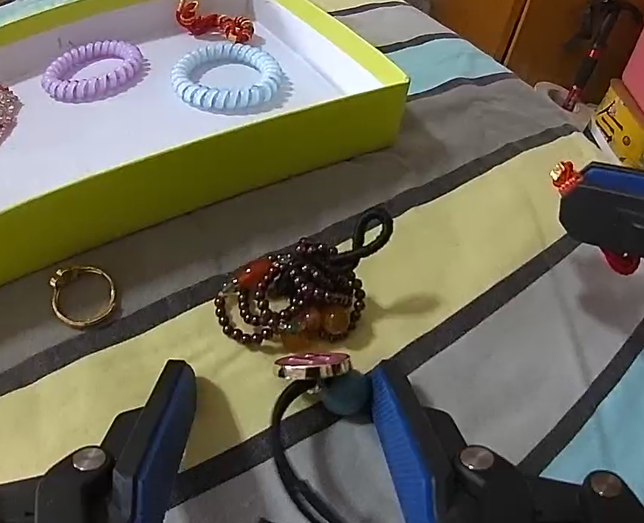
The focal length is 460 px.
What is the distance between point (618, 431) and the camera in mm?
126

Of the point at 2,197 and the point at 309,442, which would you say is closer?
the point at 309,442

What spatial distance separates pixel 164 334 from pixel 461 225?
4.56 inches

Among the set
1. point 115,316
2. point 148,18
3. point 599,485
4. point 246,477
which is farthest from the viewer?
point 148,18

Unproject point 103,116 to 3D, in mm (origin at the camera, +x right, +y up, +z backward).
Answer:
(-97, 65, -180)

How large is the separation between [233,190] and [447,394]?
3.93 inches

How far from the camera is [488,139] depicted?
0.204m

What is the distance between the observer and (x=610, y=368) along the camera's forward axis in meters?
0.141

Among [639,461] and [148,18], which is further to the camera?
[148,18]

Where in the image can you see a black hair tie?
(329, 484)

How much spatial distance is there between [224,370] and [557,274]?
0.130 meters

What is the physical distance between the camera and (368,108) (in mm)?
163

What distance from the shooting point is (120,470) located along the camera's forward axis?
0.071 metres

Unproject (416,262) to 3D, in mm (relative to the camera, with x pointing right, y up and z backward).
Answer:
(34, 0, -158)

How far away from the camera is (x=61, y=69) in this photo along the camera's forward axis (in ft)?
0.631

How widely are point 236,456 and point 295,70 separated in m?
0.184

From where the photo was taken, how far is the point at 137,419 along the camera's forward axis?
0.088 meters

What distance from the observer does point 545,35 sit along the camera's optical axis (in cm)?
74.2
